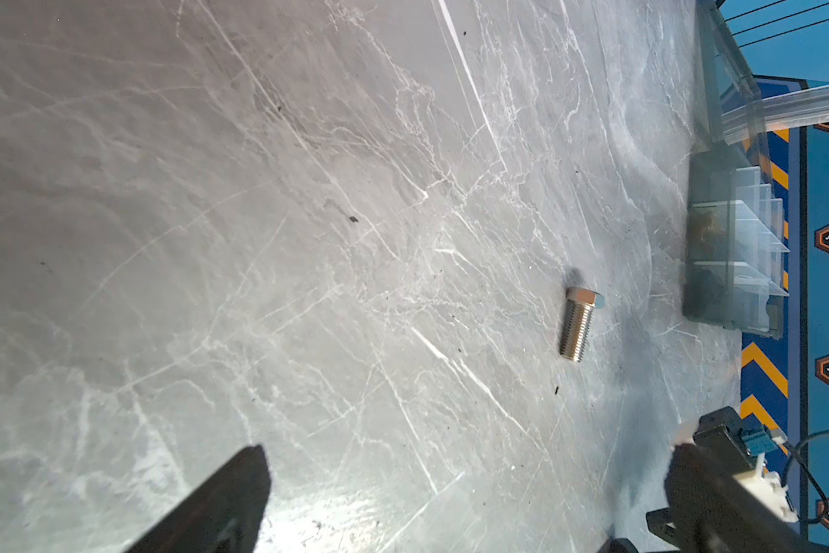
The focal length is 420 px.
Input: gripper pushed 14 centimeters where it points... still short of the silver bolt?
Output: yes
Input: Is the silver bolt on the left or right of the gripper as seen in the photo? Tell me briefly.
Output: It's right for the silver bolt.
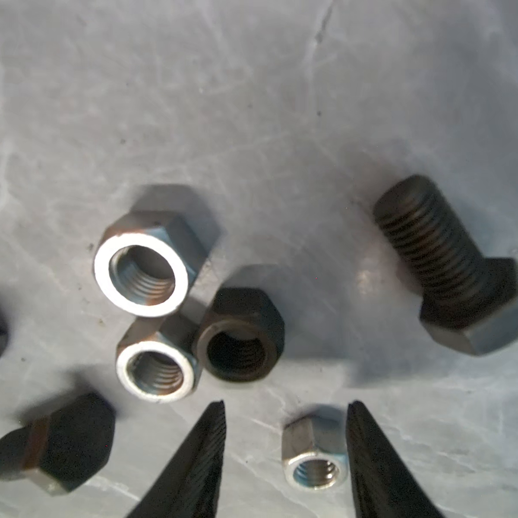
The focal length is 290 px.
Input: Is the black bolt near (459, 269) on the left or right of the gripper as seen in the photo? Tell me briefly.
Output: It's right for the black bolt near (459, 269).
